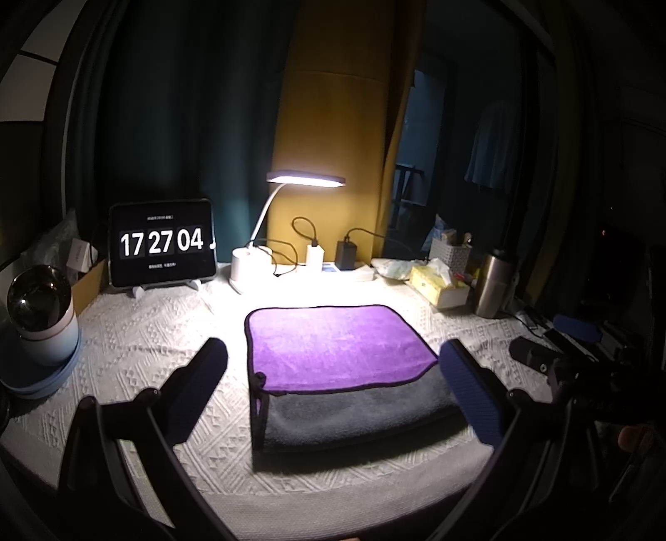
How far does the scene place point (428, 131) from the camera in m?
2.223

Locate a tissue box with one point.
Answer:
[437, 283]

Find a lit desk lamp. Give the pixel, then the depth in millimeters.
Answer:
(306, 180), 407 millimeters

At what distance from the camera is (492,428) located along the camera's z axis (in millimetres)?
61

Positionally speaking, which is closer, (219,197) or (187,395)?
(187,395)

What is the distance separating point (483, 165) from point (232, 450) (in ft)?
7.441

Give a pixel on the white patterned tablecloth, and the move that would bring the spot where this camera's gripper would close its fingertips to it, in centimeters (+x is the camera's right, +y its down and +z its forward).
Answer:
(146, 333), offset (-30.8, 7.3, 20.3)

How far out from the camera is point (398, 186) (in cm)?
248.1

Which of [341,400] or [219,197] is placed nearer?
[341,400]

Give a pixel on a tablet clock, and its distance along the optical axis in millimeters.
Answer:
(161, 249), 463 millimeters

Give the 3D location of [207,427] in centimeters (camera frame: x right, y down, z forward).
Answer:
(-14.1, 18.0, 22.5)

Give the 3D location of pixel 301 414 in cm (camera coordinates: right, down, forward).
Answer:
(-3.6, 17.1, 26.3)

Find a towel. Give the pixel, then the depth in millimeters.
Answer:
[337,346], 405 millimeters

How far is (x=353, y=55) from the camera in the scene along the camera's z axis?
43.6 centimetres

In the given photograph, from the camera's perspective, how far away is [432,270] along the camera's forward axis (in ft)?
1.915

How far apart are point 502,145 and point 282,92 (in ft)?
6.006

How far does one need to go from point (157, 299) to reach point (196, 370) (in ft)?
1.472

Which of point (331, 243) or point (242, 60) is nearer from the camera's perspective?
point (242, 60)

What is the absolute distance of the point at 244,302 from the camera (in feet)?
1.597

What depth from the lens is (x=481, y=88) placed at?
5.039 ft

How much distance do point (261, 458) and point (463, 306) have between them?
1.869 feet

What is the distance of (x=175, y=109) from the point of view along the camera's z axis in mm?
422
